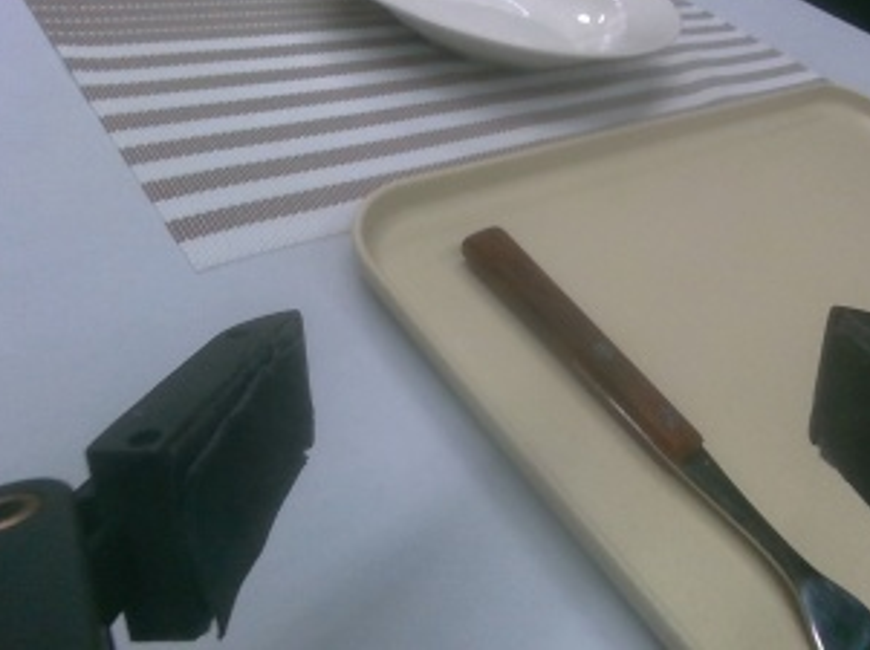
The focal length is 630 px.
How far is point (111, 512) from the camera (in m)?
0.06
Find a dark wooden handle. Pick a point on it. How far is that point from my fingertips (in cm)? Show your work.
Where the fingertips would meet: pixel (553, 345), depth ≈ 11.4 cm
Dark wooden handle: pixel (507, 267), depth ≈ 20.8 cm
Forward = object depth - fingertip depth = 20.8 - 11.4 = 9.4 cm
Right of the fingertips ≈ -0.7 cm
Down from the fingertips ≈ -2.0 cm
Straight-line distance = √(forward² + right² + down²) = √(9.4² + (-0.7)² + (-2.0)²) = 9.6 cm
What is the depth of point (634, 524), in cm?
16.2
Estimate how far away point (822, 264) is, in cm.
27.3
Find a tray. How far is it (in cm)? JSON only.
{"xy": [718, 221], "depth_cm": 27.7}
